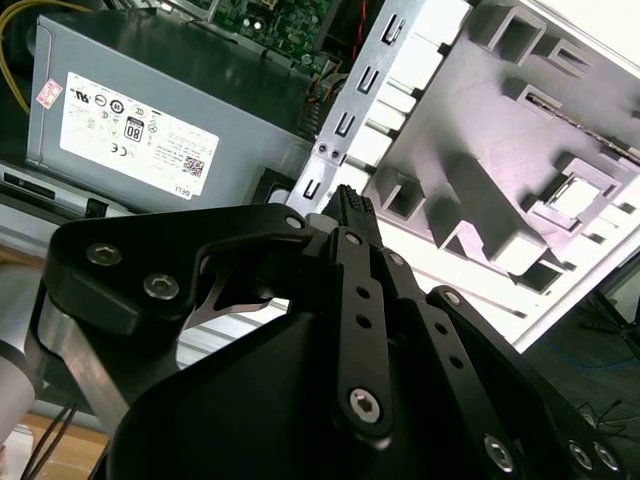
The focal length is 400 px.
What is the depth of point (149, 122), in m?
0.202
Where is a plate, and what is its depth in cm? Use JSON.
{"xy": [480, 111], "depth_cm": 34.2}
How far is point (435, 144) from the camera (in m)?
0.359
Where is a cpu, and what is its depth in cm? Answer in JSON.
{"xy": [576, 200], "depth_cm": 36.8}
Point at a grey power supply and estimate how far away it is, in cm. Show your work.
Pixel: (151, 120)
Edges: (31, 101), (297, 122)
Apparent span = √((297 − 31)² + (122 − 101)²) = 267 px
Physical span ≈ 13.5 cm
Distance = focal length × physical span / apparent span = 400 × 13.5 / 267 = 20.2 cm
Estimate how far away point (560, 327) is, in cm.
160.8
